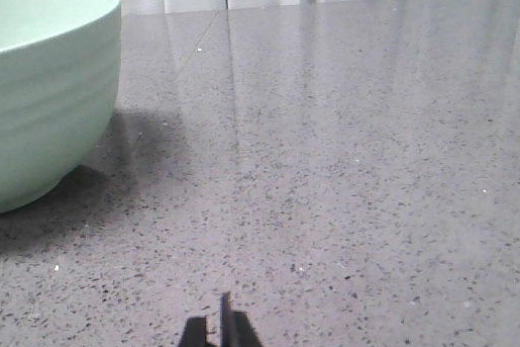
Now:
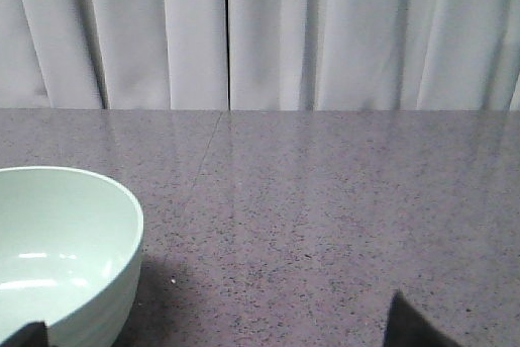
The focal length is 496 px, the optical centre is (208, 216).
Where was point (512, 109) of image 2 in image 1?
out of view
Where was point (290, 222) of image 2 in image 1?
[292, 76]
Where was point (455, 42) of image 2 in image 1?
out of view
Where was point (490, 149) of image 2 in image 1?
[507, 14]
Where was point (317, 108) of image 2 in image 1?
[320, 1]
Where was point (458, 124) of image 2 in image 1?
[472, 0]
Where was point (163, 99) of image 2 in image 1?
[156, 5]
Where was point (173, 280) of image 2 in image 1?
[164, 123]
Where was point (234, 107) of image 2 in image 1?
[232, 6]
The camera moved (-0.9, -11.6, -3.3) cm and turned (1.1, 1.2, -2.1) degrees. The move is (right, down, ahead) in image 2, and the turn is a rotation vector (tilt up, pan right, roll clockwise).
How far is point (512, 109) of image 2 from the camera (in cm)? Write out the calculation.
In image 1: out of view, so can't triangulate
Depth ≈ 67.1 cm
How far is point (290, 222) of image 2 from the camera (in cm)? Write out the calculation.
In image 1: (292, 76)
Lens distortion: small
With the camera's turn undone = (292, 76) rotated by (-1.1, -1.2, 2.1) degrees = (286, 90)
Shift in y = 90 − 222 = -132 px
Pixels from centre = 90 − 216 = -126 px
Depth = (focal length × move down − pixels from centre × move ahead) ÷ shift = (496 × (-11.6) − (-126) × (-3.3)) ÷ (-132) = (-5753.6 − 415.8) ÷ (-132) = -6169.4 ÷ (-132) = 46.7 cm
